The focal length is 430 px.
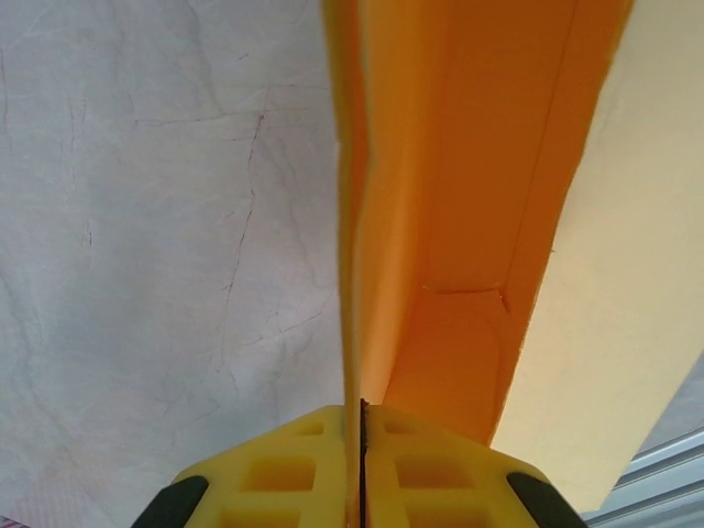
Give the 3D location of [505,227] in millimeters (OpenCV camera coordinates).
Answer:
(66, -16, 180)

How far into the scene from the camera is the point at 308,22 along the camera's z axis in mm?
154

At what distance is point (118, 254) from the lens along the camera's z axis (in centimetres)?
23.6

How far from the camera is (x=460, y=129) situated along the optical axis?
0.530 ft

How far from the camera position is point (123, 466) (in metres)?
0.387

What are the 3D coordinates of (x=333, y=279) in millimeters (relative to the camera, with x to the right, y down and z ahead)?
(-7, 7, 219)

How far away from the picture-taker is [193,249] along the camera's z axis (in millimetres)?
224

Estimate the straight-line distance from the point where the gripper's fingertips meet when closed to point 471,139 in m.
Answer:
0.118

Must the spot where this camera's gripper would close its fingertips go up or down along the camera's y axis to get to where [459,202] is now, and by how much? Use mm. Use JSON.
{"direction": "up", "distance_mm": 61}

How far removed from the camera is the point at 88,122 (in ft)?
0.631

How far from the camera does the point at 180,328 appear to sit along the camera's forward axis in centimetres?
26.2

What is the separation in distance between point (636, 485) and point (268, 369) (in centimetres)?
24.6

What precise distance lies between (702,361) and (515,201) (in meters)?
0.132

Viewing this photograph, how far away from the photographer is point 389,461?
0.067 metres

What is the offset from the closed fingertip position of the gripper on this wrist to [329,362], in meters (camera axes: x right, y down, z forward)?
(-0.012, 0.022, 0.164)

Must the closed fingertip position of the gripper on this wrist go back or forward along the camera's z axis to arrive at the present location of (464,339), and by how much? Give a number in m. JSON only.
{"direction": "forward", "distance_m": 0.099}

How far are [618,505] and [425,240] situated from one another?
25.2 cm

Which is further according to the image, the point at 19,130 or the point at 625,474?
the point at 625,474

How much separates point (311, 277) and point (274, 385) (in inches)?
3.76

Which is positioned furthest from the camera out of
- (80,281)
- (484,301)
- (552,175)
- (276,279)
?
(80,281)

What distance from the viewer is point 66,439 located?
375 millimetres

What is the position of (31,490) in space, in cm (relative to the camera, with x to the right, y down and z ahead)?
(-33.7, 24.0, 45.7)

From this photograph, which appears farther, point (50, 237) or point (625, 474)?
point (625, 474)

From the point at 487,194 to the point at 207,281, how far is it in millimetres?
151

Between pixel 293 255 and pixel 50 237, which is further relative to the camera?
pixel 50 237

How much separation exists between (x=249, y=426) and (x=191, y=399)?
0.045m

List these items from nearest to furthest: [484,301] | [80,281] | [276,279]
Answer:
[484,301]
[276,279]
[80,281]
